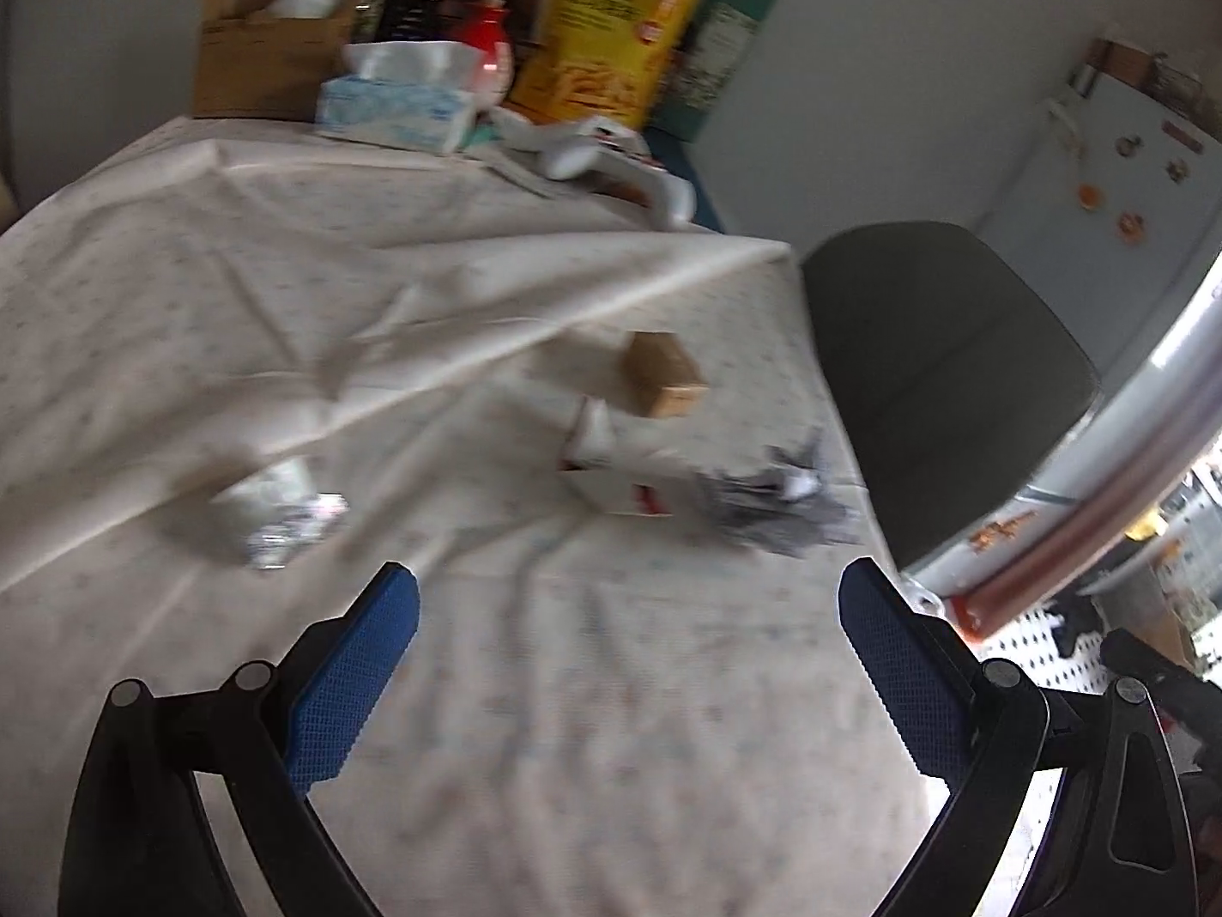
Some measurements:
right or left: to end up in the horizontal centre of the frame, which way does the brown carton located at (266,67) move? right
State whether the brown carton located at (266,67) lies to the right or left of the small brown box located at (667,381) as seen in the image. left
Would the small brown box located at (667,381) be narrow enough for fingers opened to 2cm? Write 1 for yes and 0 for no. 0
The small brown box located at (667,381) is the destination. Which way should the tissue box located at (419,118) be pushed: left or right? right
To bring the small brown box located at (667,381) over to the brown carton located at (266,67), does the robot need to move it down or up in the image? up
